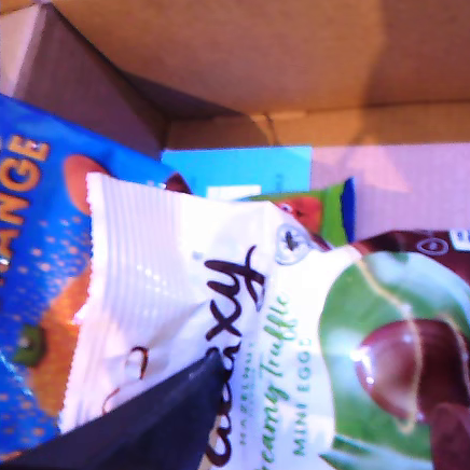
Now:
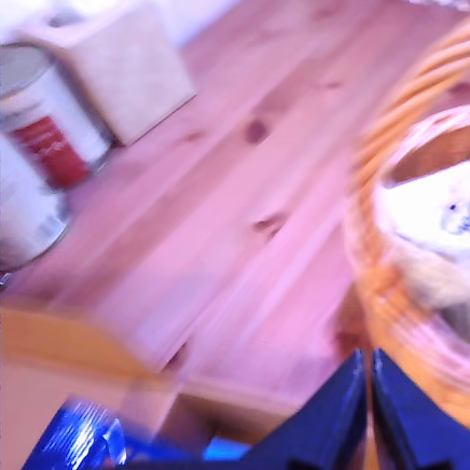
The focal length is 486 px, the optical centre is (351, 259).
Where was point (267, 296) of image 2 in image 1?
out of view
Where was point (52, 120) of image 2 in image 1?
out of view
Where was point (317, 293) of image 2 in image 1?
out of view
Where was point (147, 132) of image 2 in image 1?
out of view
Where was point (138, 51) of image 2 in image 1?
out of view
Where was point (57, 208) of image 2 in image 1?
out of view
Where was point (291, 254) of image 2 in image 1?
out of view
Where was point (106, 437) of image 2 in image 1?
out of view
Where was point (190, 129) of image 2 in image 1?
out of view
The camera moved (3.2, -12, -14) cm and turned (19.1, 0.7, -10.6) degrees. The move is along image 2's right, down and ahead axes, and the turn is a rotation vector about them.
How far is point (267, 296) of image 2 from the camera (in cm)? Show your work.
Same point in image 1: out of view, so can't triangulate
Depth ≈ 41.0 cm
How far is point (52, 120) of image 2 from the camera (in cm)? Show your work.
Same point in image 1: out of view, so can't triangulate
Depth ≈ 47.2 cm
